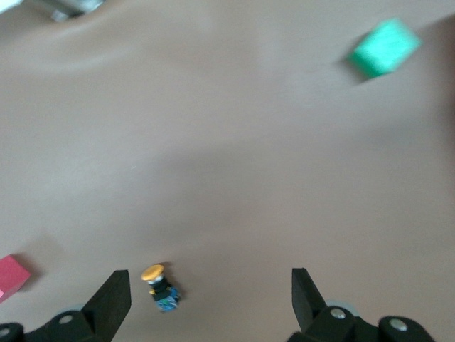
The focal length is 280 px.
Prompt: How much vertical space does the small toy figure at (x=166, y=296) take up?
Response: Its top is 26 mm up.

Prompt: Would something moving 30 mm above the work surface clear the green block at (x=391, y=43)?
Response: nope

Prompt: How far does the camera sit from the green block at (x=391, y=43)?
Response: About 342 mm from the camera.

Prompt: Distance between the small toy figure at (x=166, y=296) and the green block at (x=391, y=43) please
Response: Approximately 513 mm.

